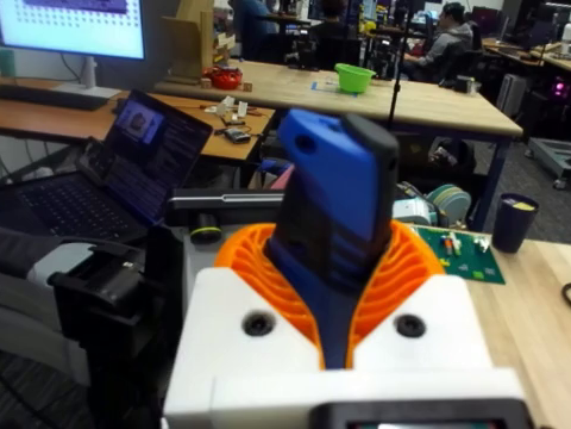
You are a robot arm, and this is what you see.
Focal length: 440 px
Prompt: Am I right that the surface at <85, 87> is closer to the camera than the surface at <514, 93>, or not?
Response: Yes.

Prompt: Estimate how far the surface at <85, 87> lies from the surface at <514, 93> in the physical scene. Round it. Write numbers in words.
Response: Three hundred eighty-nine centimetres.

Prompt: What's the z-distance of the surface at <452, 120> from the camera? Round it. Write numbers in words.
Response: One hundred ninety-nine centimetres.

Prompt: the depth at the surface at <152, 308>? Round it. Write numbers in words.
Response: Thirty-seven centimetres.

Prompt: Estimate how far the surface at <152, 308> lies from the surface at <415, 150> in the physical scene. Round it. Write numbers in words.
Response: Two hundred twenty-five centimetres.

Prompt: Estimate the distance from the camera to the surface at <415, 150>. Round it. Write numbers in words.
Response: Two hundred forty-one centimetres.

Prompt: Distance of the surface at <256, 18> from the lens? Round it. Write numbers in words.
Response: Three hundred thirty centimetres.

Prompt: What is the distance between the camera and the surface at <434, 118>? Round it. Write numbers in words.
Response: Two hundred one centimetres.

